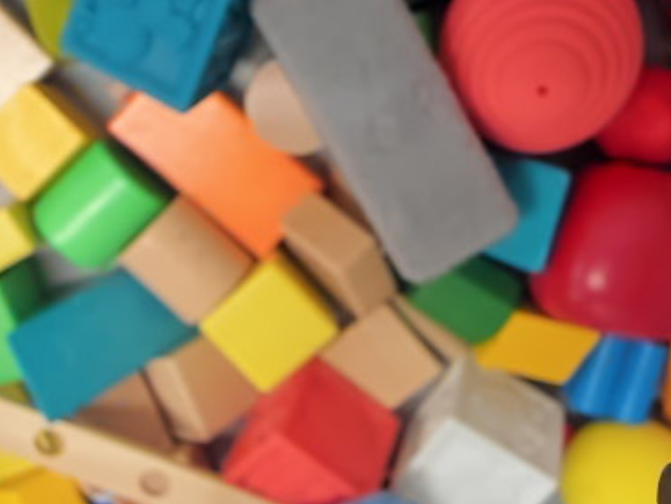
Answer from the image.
what is distance of point (640, 97) to the camera
Use a full sentence.
By my estimate, point (640, 97) is 0.390 m from the camera.
Point (640, 97) to the red block at pixel (315, 437), how far? Use a full sentence.
The Euclidean distance from point (640, 97) to the red block at pixel (315, 437) measures 0.203 m.
Please report the distance between the lens and the red block at pixel (315, 437). Use a full sentence.
From where the picture was taken, the red block at pixel (315, 437) is about 0.409 m away.
At what distance from the camera does point (33, 244) appear? Use a full sentence.
Point (33, 244) has a depth from the camera of 0.404 m.
